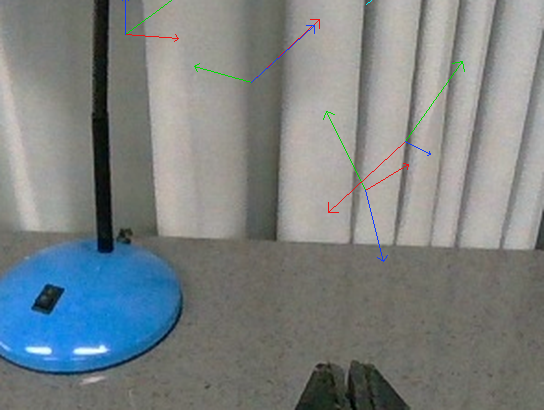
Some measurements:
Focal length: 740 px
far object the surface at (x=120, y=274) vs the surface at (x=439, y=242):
The surface at (x=439, y=242).
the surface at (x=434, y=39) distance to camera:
0.509 m.
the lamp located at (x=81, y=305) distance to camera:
0.492 m.
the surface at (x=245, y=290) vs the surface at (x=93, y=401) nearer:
The surface at (x=93, y=401).
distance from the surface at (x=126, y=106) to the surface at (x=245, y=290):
0.172 m.
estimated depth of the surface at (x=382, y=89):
0.534 m.
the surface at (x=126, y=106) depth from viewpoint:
0.575 m.
